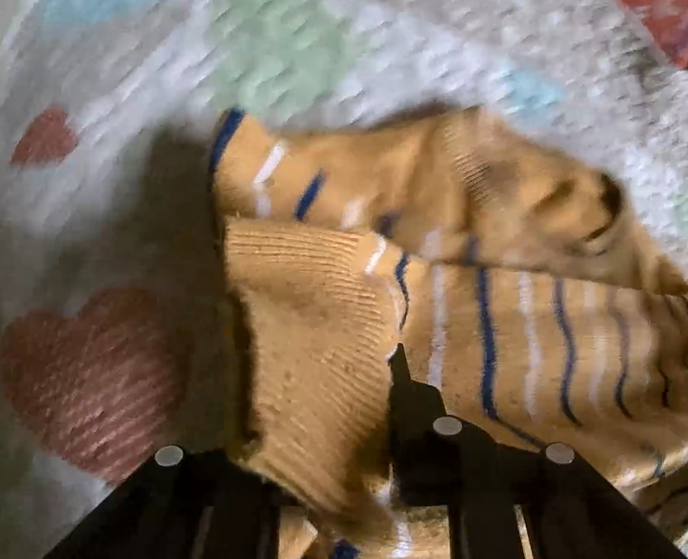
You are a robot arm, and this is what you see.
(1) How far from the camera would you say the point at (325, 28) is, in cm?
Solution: Depth: 16.7 cm.
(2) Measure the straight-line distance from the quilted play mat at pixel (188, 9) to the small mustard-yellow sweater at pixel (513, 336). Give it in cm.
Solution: Close to 25.1 cm.
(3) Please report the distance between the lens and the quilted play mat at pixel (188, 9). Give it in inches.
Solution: 5.9 in or so.
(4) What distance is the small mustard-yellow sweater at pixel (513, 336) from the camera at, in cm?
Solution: Maybe 16.5 cm.
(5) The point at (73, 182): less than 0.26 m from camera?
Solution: Yes.
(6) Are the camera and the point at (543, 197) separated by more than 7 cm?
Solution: Yes.
